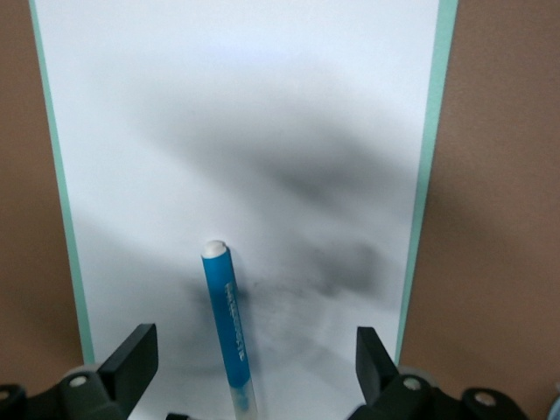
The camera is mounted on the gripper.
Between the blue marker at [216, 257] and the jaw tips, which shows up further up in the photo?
the blue marker at [216, 257]
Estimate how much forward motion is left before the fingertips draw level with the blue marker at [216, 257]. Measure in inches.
1.5
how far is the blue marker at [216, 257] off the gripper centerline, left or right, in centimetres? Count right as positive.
-2.7
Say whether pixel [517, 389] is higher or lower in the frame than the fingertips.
lower
